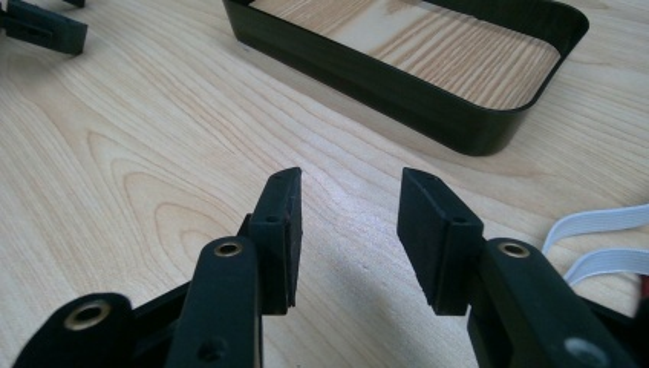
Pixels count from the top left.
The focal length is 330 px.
### What distance separates the spot at pixel column 412, row 66 from the camera?
7.4 inches from the camera.

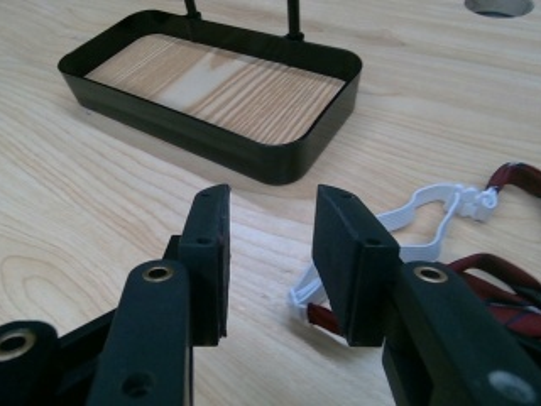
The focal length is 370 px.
### What distance separates the spot at pixel column 117, row 200 from the camera?
8.1 inches from the camera.

